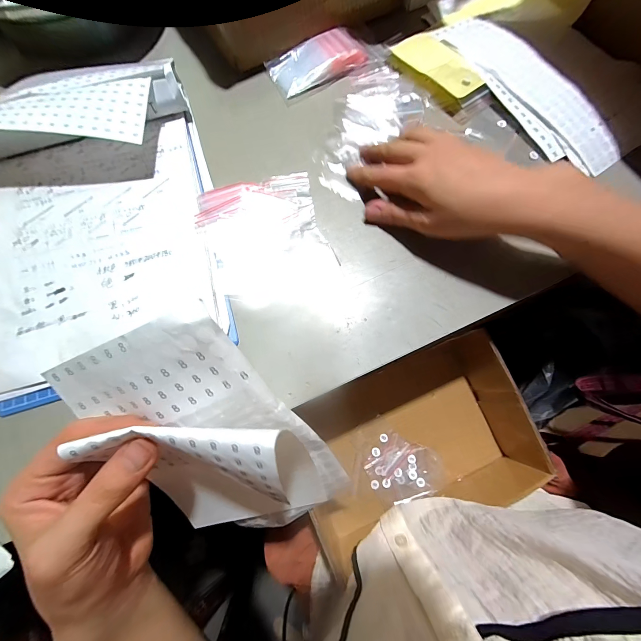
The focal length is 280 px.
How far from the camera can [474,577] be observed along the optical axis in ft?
0.699

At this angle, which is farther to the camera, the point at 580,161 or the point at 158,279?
the point at 580,161

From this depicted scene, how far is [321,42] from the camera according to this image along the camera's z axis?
0.352 m

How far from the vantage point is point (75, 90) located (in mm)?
279

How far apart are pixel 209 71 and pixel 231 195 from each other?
0.215m

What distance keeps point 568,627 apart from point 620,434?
1.464 ft

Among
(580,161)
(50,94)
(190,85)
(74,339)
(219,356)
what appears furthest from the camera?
(190,85)

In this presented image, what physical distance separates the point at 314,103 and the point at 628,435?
0.666m

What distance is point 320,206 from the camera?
0.297 meters

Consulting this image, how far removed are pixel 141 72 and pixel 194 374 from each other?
33.7 cm

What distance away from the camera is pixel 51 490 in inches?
6.51

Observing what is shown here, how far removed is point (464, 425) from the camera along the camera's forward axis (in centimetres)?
36.1

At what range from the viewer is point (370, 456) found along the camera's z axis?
13.77 inches

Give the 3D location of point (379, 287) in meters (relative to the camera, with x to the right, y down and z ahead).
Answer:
(0.057, -0.032, 0.272)

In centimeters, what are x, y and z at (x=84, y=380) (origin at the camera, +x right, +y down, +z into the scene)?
(-14.2, 3.6, 17.0)

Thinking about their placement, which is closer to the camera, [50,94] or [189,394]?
[189,394]

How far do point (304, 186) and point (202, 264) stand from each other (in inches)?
5.36

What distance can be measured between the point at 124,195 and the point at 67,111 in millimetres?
81

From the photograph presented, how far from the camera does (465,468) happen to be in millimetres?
349

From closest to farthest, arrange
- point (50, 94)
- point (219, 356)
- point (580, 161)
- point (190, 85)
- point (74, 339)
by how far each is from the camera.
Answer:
point (219, 356), point (74, 339), point (50, 94), point (580, 161), point (190, 85)

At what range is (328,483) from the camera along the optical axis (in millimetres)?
250

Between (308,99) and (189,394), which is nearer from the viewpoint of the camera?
(189,394)

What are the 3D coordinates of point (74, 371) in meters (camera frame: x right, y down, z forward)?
(-0.146, 0.030, 0.167)
